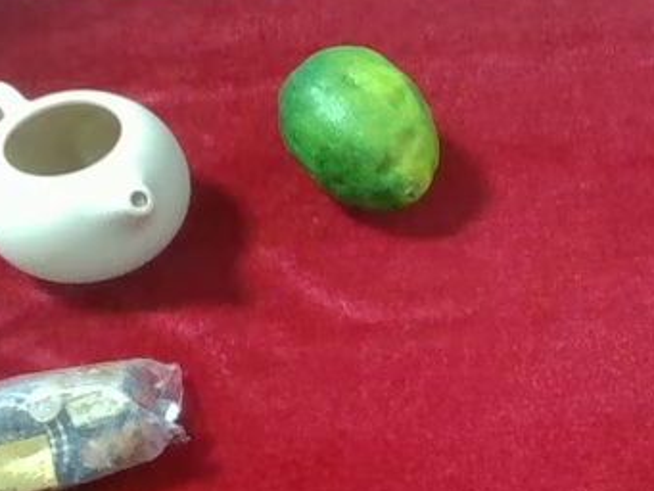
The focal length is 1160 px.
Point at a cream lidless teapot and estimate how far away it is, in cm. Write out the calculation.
Position in the image: (73, 185)
Endpoints: (71, 282), (89, 91)
Size in pixels = sqrt((89 - 71)^2 + (282 - 91)^2) = 192 px
Real size ≈ 8.2 cm
Depth = focal length * real size / size in pixels = 1160 * 8.2 / 192 = 49.5 cm
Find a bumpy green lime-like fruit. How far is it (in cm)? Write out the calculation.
Position in the image: (359, 127)
Endpoints: (303, 63), (422, 196)
Size in pixels = sqrt((422 - 303)^2 + (196 - 63)^2) = 178 px
Real size ≈ 7.8 cm
Depth = focal length * real size / size in pixels = 1160 * 7.8 / 178 = 50.8 cm
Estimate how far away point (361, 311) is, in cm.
50.1
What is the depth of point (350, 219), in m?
0.537
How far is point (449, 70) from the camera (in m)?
0.608
